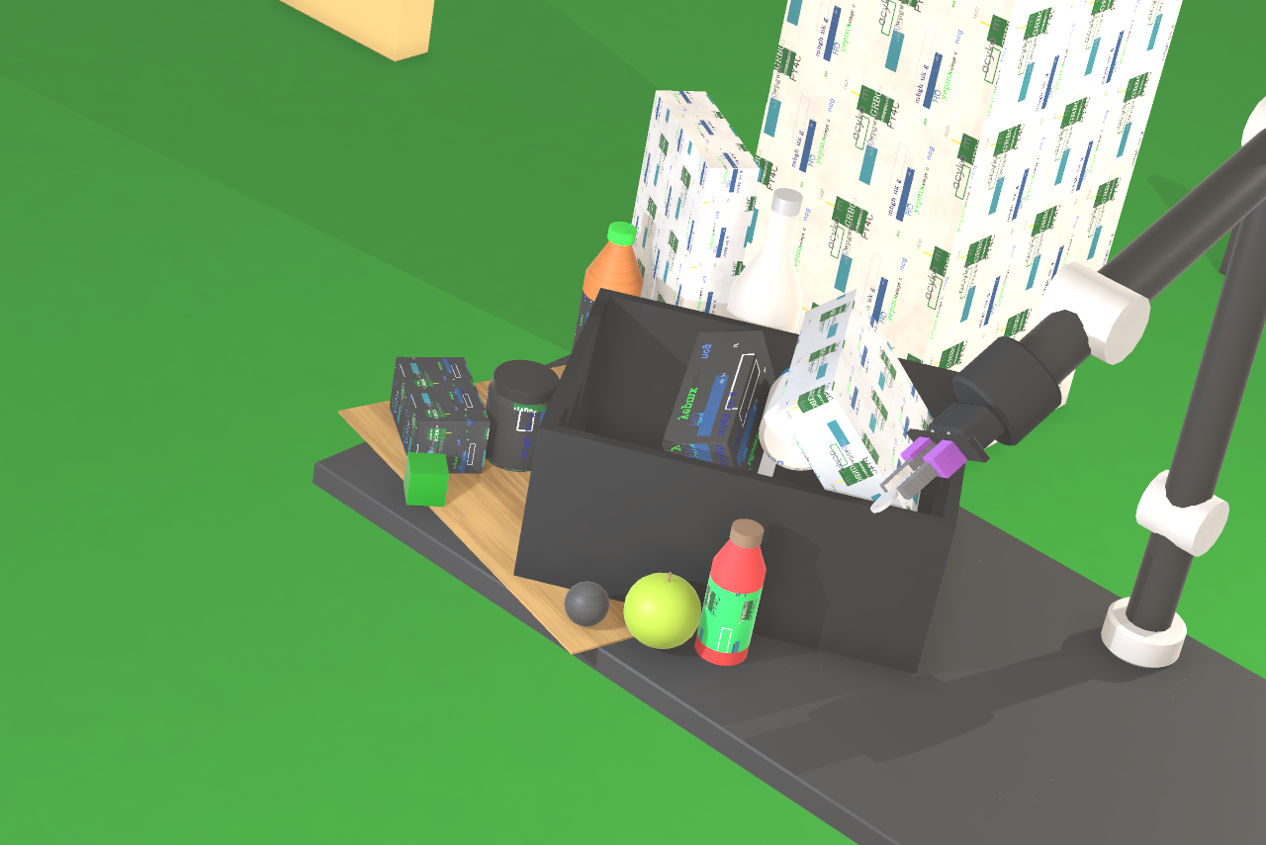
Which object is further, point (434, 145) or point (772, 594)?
point (434, 145)

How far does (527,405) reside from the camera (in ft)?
8.648

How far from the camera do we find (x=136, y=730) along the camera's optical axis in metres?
3.552

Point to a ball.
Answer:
(587, 604)

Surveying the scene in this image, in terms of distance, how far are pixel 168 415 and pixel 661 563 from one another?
1939 millimetres

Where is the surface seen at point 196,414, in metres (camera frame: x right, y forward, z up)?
(-0.718, 4.262, 0.014)

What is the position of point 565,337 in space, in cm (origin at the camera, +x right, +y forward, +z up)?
(-12.2, 468.1, 15.3)

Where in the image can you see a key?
[887,498]

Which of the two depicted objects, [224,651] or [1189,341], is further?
[1189,341]

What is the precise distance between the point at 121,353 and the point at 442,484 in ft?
6.333

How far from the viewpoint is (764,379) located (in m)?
2.612

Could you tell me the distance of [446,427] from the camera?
2623 millimetres

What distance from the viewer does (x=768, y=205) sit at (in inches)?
170.78

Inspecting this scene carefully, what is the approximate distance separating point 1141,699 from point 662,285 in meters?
0.676

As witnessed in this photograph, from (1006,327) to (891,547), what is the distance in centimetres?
204.6

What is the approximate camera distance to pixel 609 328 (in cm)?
269.6

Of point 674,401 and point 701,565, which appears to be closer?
point 701,565

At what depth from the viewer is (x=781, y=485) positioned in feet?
7.922

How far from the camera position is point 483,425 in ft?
8.639
